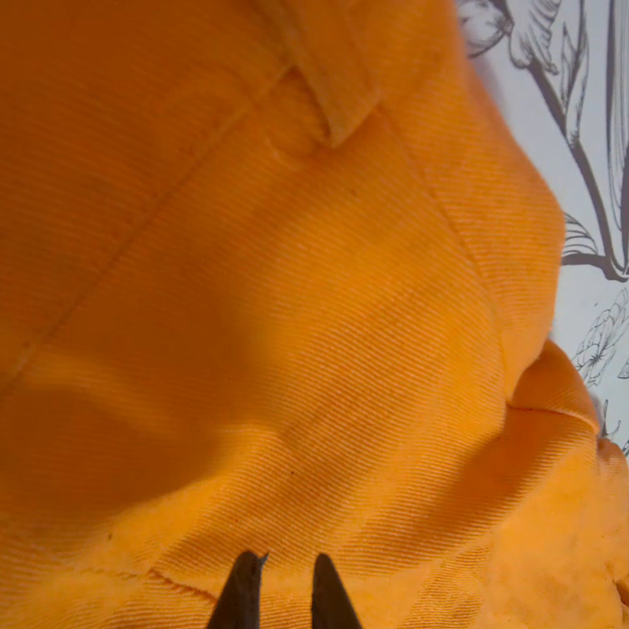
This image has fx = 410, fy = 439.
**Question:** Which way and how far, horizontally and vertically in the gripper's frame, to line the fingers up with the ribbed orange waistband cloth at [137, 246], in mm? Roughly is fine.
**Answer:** 26 millimetres to the left; 69 millimetres up

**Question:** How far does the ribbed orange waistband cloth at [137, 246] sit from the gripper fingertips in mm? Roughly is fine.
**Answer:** roughly 75 millimetres

